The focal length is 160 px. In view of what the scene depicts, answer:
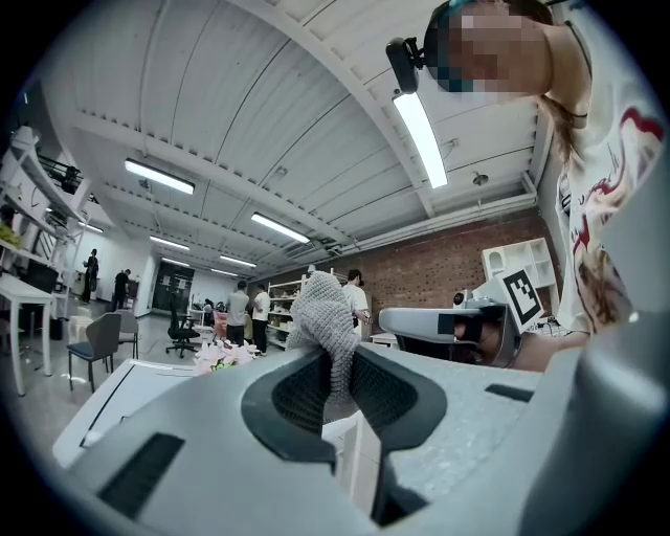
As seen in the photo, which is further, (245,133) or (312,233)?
(312,233)

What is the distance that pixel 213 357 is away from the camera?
32.3 cm

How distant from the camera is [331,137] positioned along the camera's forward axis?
154.6 cm

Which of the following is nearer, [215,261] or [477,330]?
[477,330]

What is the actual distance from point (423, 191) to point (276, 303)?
5003mm

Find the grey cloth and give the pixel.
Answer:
(322, 314)

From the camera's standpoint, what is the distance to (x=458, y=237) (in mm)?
2438

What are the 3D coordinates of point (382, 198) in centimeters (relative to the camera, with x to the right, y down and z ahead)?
(77.7, -116.7, 253.0)

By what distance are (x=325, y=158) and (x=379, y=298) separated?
271.1cm

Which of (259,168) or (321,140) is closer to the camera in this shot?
(321,140)

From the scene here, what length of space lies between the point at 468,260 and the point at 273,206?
137.21 inches

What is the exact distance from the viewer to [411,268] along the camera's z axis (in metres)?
2.901

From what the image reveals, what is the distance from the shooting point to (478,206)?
1.953 m

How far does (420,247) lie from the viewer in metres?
2.880

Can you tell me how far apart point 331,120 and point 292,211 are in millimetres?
1694

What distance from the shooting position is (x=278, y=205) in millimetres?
2553

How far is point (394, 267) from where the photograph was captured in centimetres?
315.6

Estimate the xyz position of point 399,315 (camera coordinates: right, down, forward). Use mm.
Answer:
(63, 50, 151)
